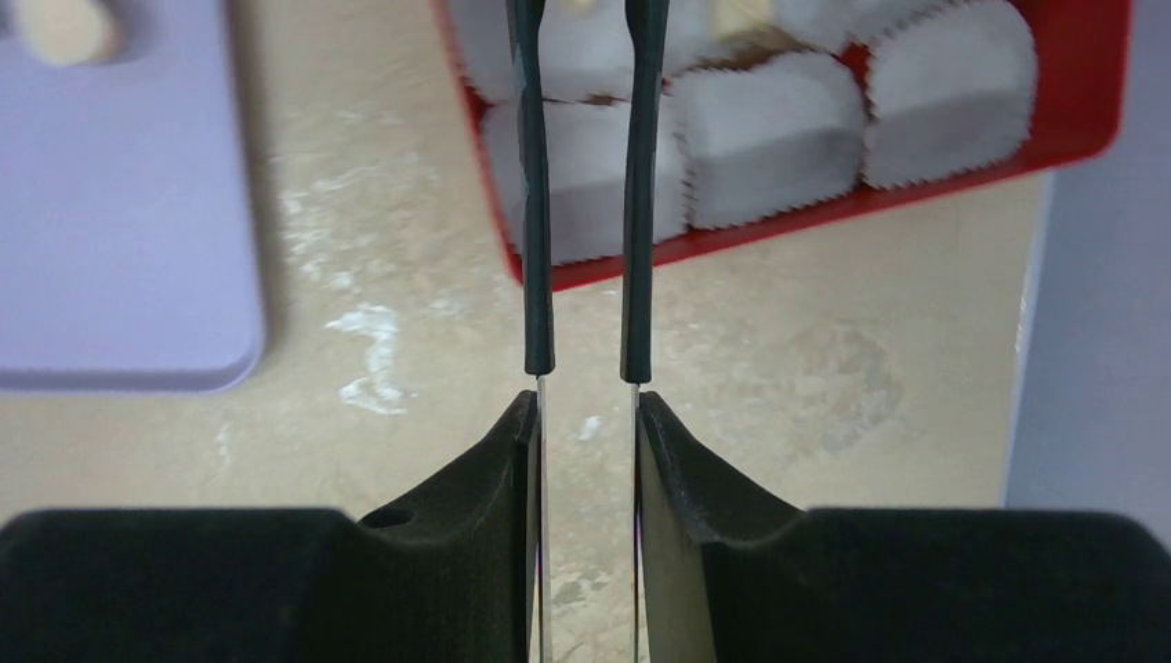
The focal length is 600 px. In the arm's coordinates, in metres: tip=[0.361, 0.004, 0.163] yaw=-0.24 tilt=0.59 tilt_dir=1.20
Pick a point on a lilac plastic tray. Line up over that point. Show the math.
Lilac plastic tray: at (131, 311)
Spot straight below the gripper: (566, 277)
Offset right in the picture ≈ -0.201 m
Offset up in the picture ≈ -0.009 m
Picture right, in the arm's axes = (cos(yaw), sin(yaw)) = (cos(-0.24), sin(-0.24)) = (0.971, -0.238)
Picture up, in the arm's axes = (-sin(yaw), cos(yaw)) = (0.238, 0.971)
Move = offset right × picture right + offset up × picture up = -0.201 × (0.971, -0.238) + (-0.009) × (0.238, 0.971) = (-0.197, 0.039) m
New position = tip + move = (0.361, 0.004) + (-0.197, 0.039) = (0.164, 0.043) m
Distance to move = √((-0.197)² + 0.039²) = 0.201 m
Already lined up (within 0.02 m)? 0.201 ≥ 0.02, so no
